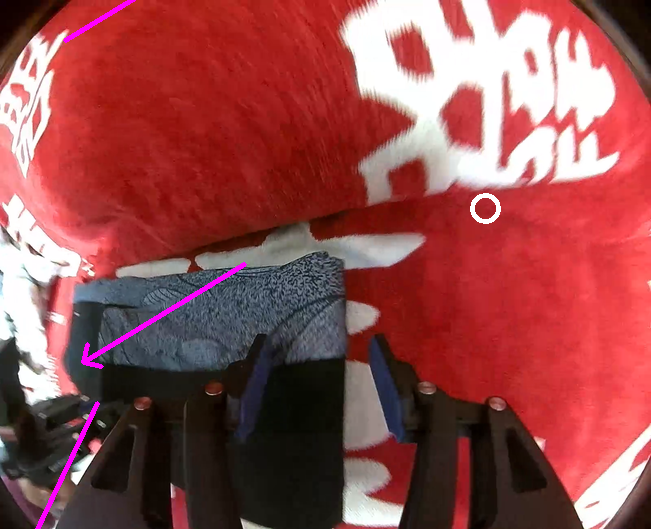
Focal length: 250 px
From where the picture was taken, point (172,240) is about 17.6cm away.
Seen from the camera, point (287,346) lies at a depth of 14.3cm.
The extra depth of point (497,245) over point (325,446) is 3.0cm.
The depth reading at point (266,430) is 12.4cm.
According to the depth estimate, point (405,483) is 11.5cm from the camera.
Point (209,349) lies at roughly 16.0cm from the camera.
